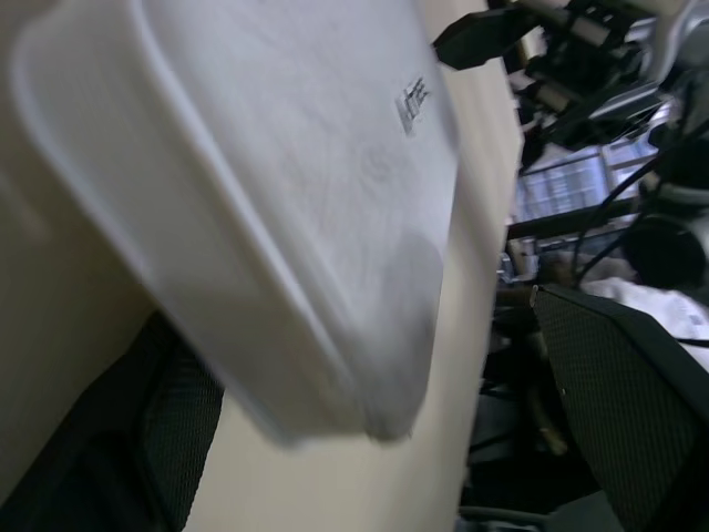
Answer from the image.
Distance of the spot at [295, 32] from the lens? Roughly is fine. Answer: about 8 cm
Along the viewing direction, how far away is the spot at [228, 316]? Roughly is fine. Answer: about 7 cm
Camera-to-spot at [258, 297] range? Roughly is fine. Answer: about 6 cm
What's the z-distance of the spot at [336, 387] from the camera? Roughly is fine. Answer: about 7 cm
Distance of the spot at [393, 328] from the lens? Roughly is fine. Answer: about 8 cm
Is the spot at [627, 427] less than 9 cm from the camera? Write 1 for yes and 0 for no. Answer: 1
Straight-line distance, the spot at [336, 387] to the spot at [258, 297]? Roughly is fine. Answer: about 2 cm
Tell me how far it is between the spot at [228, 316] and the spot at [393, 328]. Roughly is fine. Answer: about 3 cm
